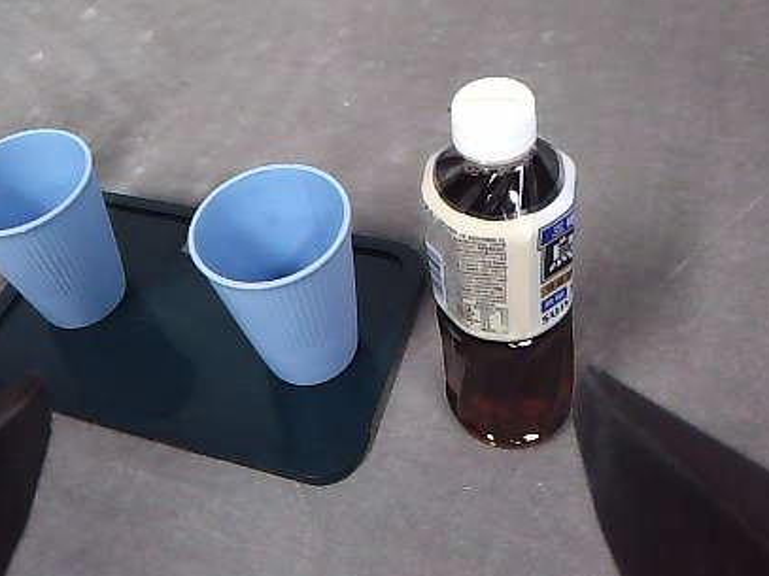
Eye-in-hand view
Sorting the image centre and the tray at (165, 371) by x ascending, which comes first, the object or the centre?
the object
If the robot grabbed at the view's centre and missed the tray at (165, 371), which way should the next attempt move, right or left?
left
